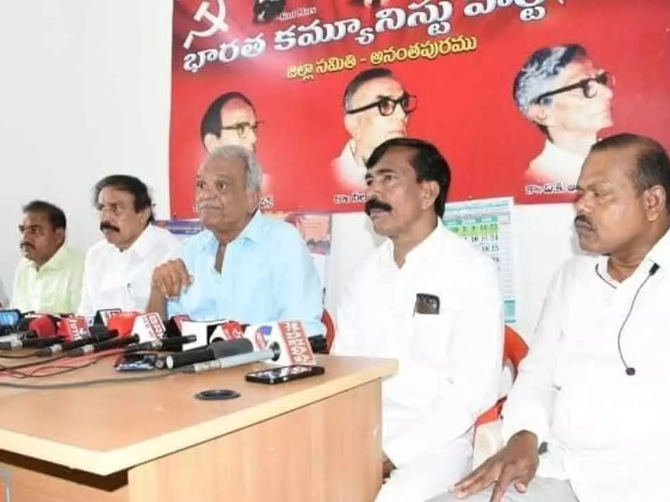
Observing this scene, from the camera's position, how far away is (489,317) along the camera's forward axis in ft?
6.76

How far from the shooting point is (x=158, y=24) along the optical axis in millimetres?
3686

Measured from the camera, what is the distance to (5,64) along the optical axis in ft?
14.3

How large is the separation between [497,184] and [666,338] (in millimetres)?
1123

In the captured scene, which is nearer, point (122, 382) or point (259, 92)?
point (122, 382)

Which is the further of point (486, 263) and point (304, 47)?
point (304, 47)

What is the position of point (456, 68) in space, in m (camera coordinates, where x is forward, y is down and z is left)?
(2.82, -0.70, -0.47)

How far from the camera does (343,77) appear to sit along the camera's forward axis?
311 centimetres

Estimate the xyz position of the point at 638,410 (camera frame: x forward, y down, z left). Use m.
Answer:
(1.74, 0.38, -0.73)

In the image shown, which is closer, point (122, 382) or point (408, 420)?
point (122, 382)

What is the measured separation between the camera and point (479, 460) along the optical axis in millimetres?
1920

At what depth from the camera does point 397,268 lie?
7.50ft

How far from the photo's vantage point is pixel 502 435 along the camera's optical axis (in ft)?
6.24

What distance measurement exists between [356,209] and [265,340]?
1.43 metres

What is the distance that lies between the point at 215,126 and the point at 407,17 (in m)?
1.09

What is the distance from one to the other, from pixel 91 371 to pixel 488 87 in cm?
179

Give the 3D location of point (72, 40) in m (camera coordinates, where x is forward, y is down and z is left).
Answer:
(4.11, -1.17, 1.46)

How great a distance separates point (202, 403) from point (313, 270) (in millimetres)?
1247

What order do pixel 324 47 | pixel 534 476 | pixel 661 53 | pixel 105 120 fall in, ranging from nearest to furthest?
pixel 534 476
pixel 661 53
pixel 324 47
pixel 105 120

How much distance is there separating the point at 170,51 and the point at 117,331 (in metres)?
1.97

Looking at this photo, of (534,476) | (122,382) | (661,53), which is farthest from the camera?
(661,53)

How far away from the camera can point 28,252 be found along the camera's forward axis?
401 cm

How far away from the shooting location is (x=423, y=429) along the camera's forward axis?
1.96 m
